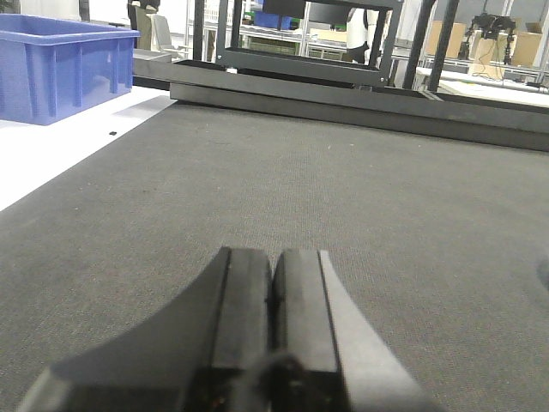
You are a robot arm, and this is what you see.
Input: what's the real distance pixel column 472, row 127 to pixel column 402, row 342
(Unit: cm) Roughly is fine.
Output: 83 cm
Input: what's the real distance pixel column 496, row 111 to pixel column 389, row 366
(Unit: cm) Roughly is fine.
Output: 106 cm
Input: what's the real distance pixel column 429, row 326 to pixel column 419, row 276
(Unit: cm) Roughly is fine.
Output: 8 cm
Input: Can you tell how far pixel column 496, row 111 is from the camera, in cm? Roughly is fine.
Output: 98 cm
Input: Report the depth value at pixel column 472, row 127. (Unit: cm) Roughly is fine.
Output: 100 cm
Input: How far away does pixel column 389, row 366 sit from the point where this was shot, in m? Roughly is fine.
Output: 0.07 m
